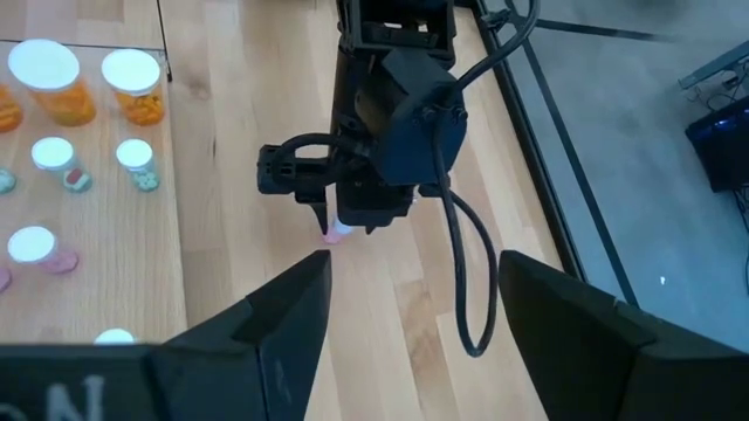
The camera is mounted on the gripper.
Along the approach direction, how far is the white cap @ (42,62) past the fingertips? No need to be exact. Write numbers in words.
twenty-four centimetres
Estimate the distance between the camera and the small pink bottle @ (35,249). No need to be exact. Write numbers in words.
twenty-seven centimetres
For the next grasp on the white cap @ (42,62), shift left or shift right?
left
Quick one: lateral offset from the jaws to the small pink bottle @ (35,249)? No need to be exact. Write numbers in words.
left twenty-six centimetres
